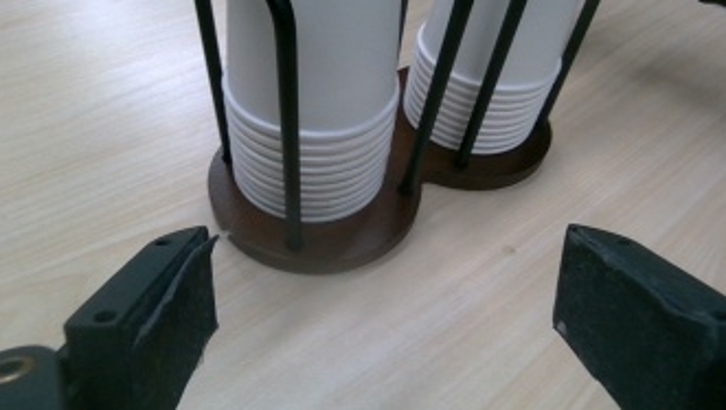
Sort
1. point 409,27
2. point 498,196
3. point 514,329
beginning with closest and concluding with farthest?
point 514,329 < point 498,196 < point 409,27

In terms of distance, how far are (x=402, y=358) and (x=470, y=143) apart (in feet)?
0.368

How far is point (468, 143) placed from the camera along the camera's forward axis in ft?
0.797

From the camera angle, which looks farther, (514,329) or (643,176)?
(643,176)

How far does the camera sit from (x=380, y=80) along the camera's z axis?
183 millimetres

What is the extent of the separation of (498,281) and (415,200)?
0.181 ft

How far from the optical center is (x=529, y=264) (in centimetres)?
23.3

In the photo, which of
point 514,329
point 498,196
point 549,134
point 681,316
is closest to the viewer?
point 681,316

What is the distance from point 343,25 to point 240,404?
5.52 inches

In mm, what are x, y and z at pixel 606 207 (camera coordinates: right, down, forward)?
(132, 1, 265)

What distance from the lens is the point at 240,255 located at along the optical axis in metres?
0.217

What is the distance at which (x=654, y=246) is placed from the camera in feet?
0.819

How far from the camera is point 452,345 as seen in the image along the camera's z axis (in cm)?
20.0

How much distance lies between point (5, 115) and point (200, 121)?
0.110 metres

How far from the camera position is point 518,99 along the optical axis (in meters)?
0.239

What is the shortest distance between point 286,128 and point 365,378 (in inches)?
3.98

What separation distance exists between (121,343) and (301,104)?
0.127 m

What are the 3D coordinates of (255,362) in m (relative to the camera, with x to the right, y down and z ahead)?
(-0.043, 0.063, 0.184)

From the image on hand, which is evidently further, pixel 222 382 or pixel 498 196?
pixel 498 196

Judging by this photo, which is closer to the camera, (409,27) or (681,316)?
(681,316)

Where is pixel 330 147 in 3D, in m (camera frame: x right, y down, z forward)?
(-0.013, -0.022, 0.188)

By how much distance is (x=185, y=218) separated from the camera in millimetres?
228

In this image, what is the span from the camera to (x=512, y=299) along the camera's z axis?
21.8 centimetres
